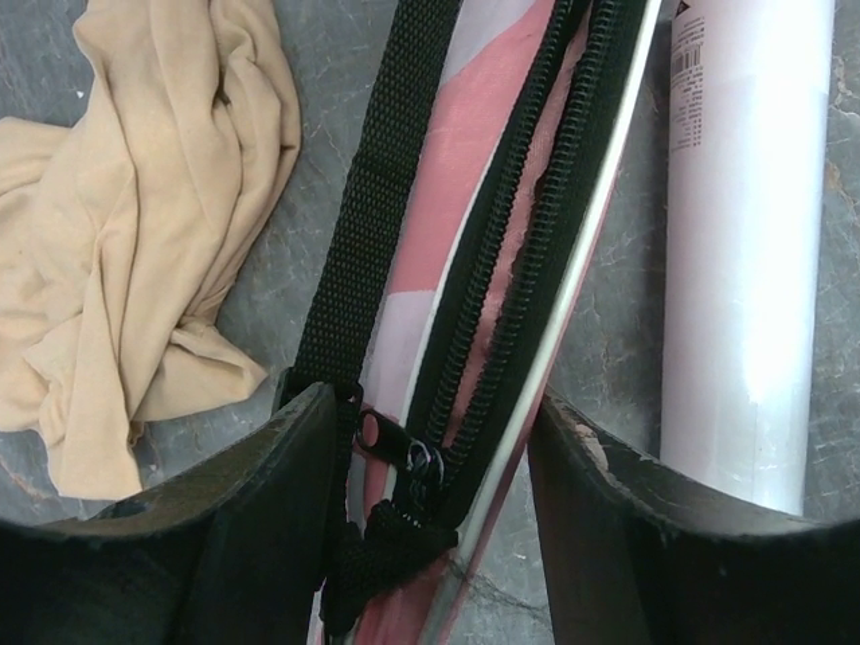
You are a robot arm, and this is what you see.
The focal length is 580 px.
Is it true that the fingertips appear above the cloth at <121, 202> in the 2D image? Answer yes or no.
no

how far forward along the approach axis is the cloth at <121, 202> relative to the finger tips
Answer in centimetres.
18 cm

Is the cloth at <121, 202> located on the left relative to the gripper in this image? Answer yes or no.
yes

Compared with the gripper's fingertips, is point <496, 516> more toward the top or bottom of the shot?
bottom

